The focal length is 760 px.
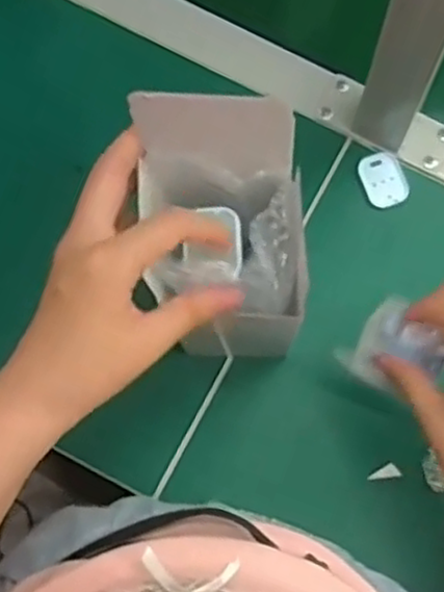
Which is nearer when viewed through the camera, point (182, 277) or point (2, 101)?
point (182, 277)

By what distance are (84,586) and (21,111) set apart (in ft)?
1.40

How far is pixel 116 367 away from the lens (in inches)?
13.52

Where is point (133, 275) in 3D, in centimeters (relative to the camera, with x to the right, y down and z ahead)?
(-3.8, -0.9, 33.2)

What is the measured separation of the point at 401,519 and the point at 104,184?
0.31 metres

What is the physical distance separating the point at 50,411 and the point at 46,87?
0.37m

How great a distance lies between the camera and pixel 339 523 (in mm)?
503

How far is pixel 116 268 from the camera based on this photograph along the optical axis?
32.7 centimetres

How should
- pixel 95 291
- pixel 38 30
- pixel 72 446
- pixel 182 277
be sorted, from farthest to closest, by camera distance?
pixel 38 30
pixel 72 446
pixel 182 277
pixel 95 291

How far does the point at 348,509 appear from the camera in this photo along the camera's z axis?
0.50 m

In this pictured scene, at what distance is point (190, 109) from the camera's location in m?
0.32

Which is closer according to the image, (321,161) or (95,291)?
(95,291)

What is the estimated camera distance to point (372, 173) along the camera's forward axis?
55.4cm

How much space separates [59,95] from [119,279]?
1.168ft

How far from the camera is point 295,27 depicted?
2.511 ft

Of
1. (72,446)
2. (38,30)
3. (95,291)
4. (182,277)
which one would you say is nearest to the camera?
(95,291)

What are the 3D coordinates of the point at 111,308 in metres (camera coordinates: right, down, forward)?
(-0.048, 0.006, 0.333)

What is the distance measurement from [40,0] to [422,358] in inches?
15.93

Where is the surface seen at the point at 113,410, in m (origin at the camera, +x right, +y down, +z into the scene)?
(-0.075, 0.080, 0.528)

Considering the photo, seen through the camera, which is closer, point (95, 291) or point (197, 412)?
point (95, 291)

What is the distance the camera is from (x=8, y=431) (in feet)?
1.09

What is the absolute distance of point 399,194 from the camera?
0.55 m

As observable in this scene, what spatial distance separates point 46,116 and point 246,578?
44.3 centimetres
